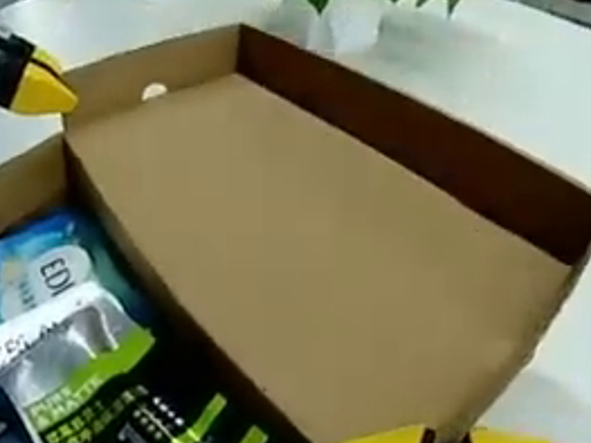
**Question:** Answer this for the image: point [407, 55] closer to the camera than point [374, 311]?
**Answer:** no

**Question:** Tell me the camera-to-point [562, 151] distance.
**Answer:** approximately 406 mm

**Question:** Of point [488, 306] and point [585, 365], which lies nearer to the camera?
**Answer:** point [488, 306]

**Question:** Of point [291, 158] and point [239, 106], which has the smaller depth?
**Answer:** point [291, 158]

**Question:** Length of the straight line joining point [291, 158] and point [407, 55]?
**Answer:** approximately 419 mm

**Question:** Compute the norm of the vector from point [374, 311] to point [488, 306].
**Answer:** approximately 46 mm

